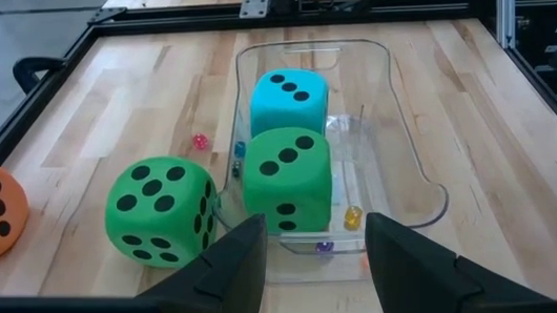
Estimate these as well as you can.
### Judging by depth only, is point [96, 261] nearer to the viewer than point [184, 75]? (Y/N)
Y.

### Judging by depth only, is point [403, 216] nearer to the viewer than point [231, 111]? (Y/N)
Y.

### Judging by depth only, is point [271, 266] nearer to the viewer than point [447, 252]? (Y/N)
N.

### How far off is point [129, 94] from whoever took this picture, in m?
About 0.532 metres.

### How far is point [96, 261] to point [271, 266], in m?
About 0.175 metres.

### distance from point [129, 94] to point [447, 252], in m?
About 0.542 metres.

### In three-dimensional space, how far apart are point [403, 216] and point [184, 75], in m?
About 0.401 metres.

